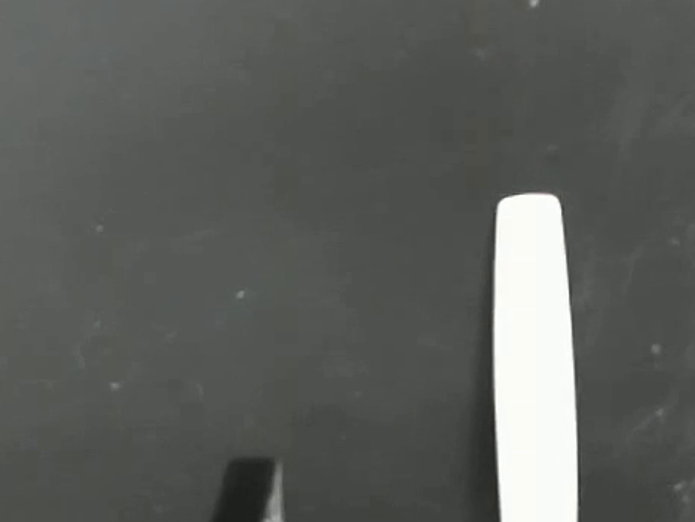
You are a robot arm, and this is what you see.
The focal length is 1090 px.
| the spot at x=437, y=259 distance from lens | 181 millimetres |
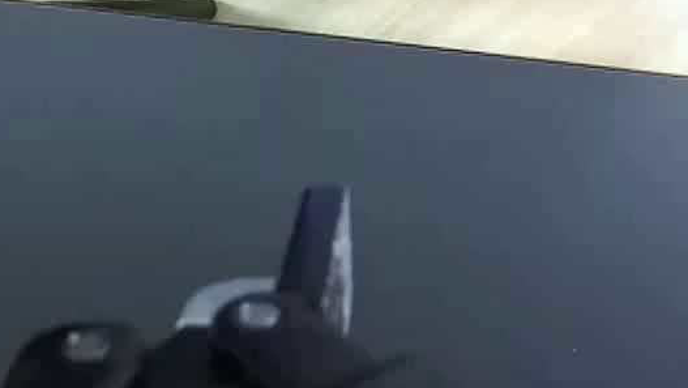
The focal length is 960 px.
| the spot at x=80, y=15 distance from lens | 727 millimetres |
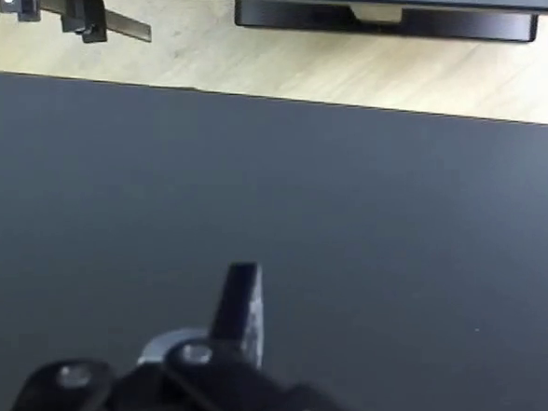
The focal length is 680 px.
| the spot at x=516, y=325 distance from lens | 678 millimetres |
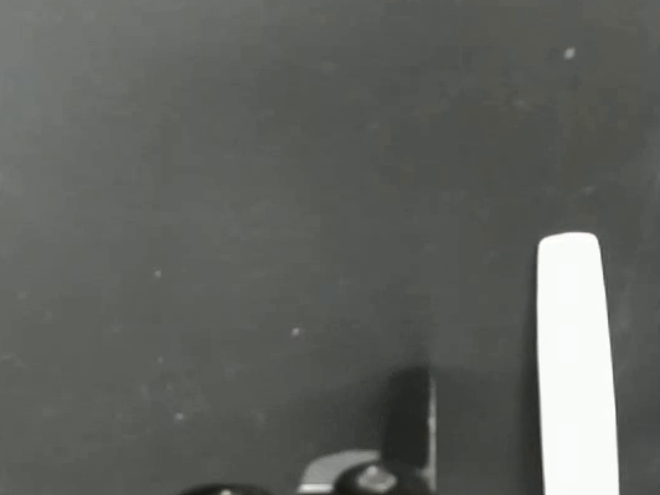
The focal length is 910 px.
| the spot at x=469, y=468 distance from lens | 168 millimetres |
